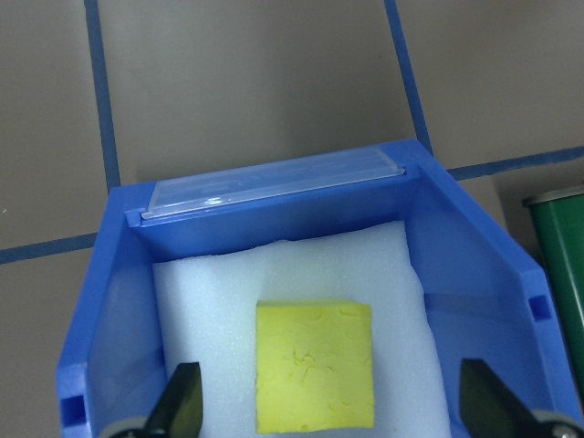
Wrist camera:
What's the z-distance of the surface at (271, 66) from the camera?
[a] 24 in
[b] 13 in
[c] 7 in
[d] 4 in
b
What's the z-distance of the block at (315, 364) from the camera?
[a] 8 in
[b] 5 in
a
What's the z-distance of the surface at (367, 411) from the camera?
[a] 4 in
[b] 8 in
b
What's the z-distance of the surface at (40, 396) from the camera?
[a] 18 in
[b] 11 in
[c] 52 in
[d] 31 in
b
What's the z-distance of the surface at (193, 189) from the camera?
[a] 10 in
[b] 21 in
a
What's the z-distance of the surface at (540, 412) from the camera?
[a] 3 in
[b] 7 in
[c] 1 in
b
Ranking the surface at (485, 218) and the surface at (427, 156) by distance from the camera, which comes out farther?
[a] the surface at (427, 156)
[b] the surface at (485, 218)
a
